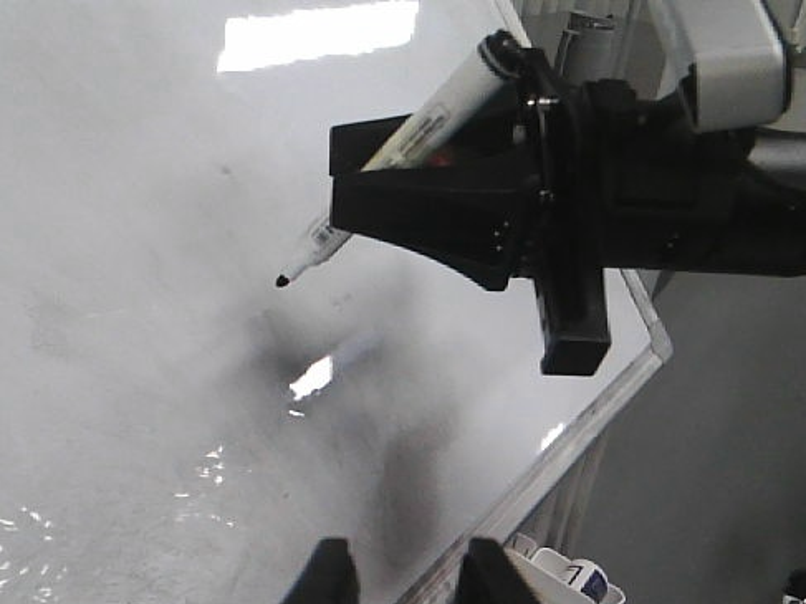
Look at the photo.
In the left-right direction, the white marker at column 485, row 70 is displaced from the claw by 2.7 cm right.
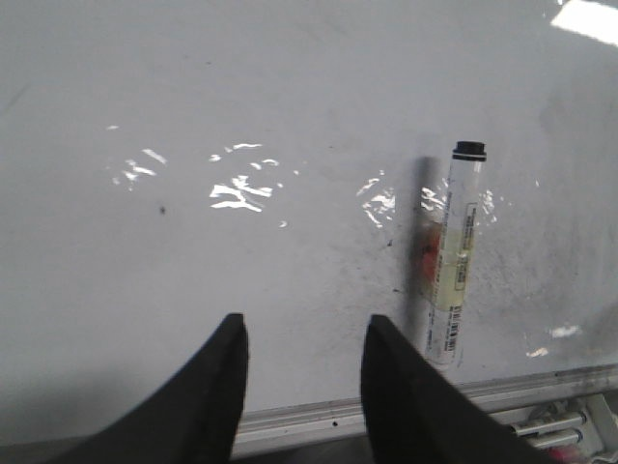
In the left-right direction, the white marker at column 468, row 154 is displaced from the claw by 7.8 cm right.
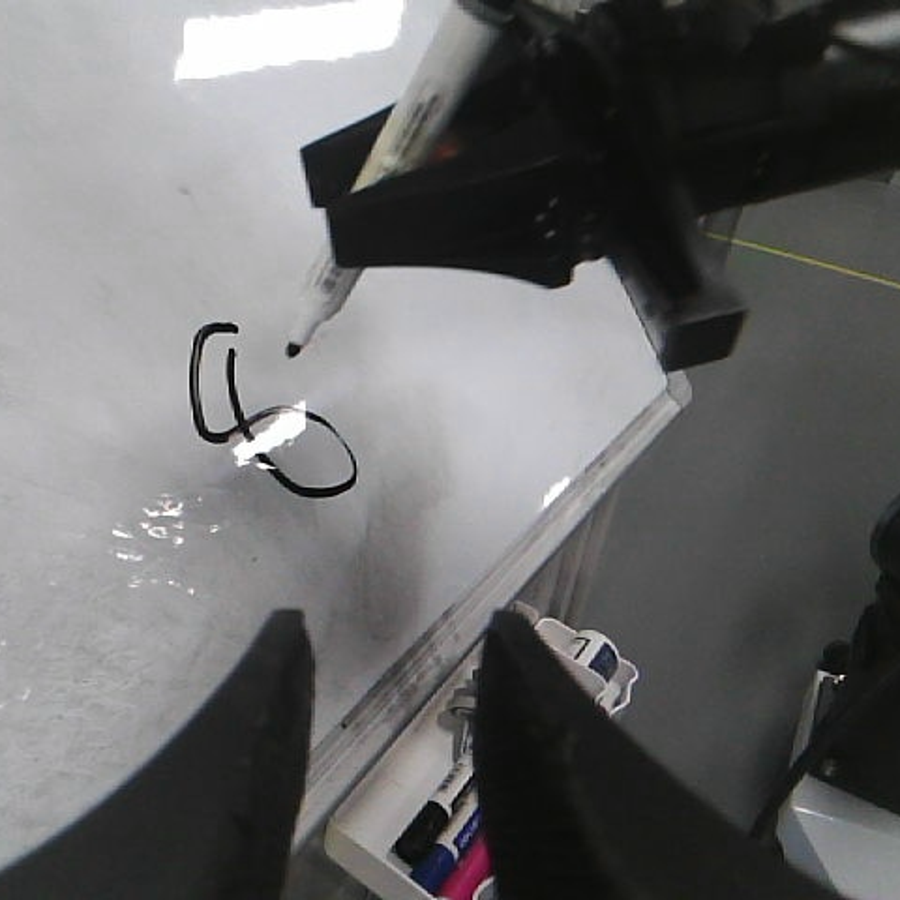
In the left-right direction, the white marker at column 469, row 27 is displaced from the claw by 2.0 cm right.
